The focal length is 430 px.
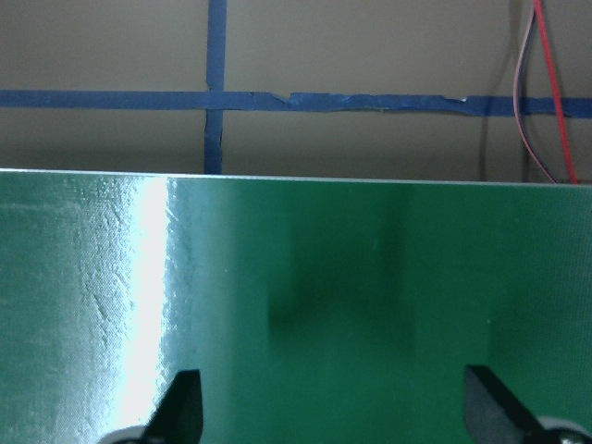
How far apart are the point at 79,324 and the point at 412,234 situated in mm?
144

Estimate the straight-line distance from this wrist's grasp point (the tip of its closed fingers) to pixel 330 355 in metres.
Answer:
0.011

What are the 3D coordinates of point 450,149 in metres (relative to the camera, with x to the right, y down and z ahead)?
(0.077, -0.036, 0.221)

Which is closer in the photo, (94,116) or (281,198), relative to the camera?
(281,198)

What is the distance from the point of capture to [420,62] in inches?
8.63

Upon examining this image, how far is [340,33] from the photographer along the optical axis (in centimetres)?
22.3

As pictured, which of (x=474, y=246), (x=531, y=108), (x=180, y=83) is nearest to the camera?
(x=474, y=246)

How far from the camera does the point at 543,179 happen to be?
21.7 centimetres

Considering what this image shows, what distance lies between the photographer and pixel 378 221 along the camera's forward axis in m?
0.161

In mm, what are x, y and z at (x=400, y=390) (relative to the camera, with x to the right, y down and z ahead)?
(38, 67, 166)

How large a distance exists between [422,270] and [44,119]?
0.228 m

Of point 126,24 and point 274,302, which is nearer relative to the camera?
point 274,302

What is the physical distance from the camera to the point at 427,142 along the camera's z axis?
0.729 feet

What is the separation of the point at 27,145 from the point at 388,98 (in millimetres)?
211

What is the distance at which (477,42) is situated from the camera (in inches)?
8.45

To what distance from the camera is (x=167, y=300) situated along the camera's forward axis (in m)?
0.176

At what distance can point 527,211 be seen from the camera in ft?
0.504

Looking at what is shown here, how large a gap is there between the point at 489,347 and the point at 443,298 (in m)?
0.025

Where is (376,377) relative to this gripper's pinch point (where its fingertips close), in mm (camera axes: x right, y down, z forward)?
(18, 2, 8)

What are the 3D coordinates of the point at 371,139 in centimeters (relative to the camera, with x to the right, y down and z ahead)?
(3.7, -4.2, 22.6)

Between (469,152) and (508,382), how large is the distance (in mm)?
113

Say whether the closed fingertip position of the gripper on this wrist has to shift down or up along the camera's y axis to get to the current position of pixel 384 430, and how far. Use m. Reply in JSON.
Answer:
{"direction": "down", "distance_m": 0.023}

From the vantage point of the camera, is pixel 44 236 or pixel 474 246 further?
pixel 44 236

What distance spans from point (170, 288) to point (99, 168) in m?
0.112

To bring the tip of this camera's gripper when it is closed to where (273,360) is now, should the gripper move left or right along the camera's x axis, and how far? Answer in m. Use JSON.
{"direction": "left", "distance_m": 0.022}

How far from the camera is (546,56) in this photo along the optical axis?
0.689 ft

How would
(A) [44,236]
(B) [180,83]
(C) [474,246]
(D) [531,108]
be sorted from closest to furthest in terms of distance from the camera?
(C) [474,246]
(A) [44,236]
(D) [531,108]
(B) [180,83]
